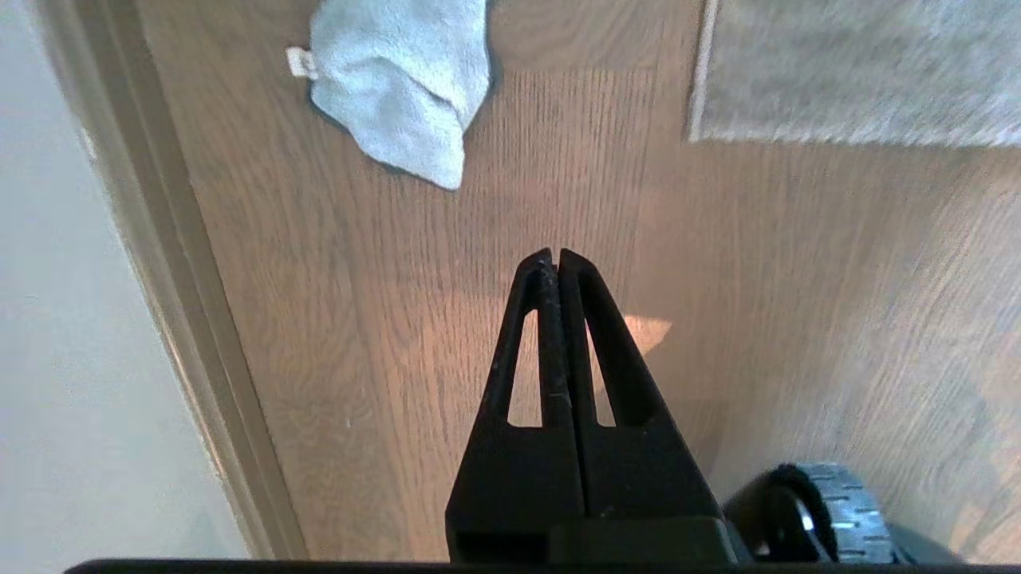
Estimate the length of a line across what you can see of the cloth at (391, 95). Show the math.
Physical size ≈ 13.2 cm
Opposite edges: (309, 95), (486, 95)
Apparent size = 486 - 309 = 177 px
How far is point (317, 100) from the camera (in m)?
0.383
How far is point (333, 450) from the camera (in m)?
0.582
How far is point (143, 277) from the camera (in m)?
0.384
